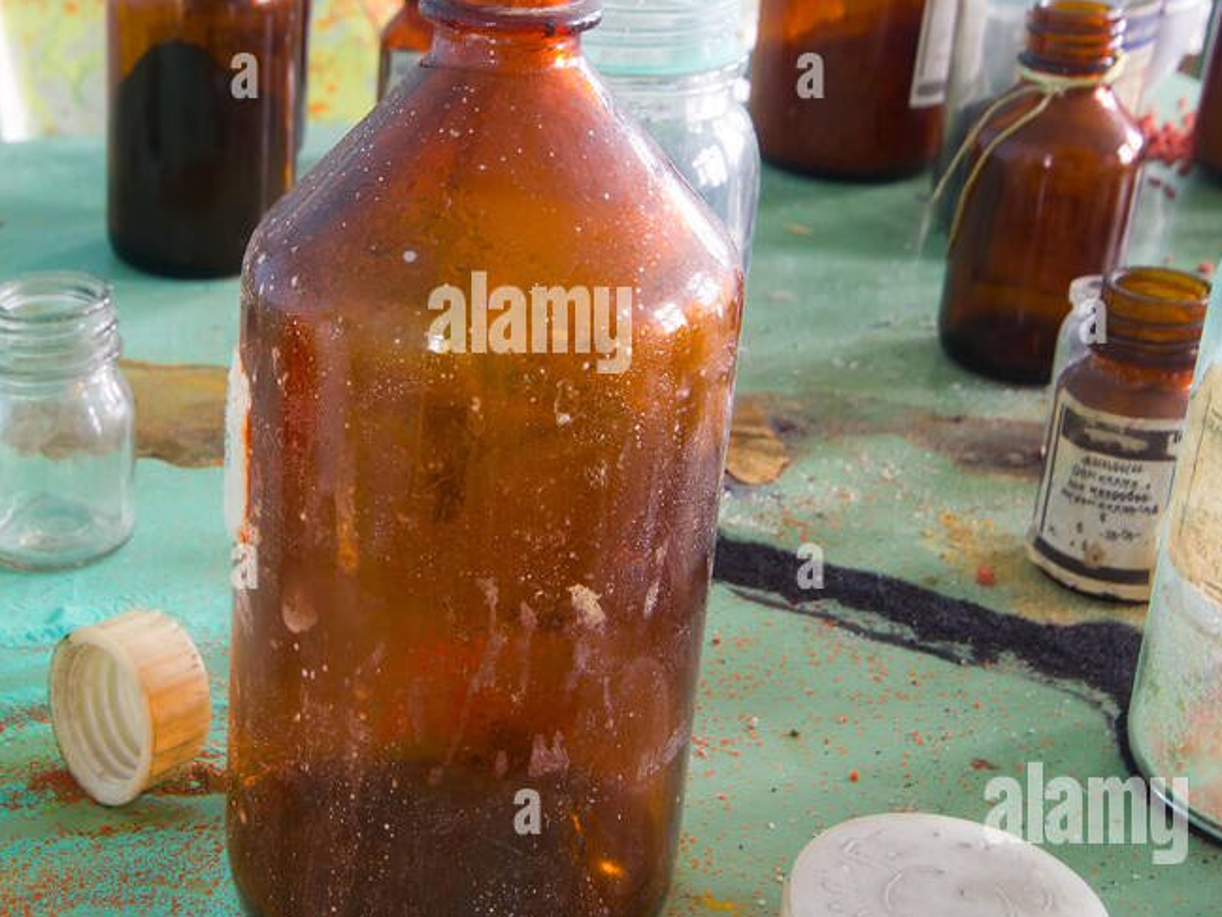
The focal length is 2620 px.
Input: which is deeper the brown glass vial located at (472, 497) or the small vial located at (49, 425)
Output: The small vial.
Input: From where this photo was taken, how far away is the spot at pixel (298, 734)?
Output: Around 40.3 cm.
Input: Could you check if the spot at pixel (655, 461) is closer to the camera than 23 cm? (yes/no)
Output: No.
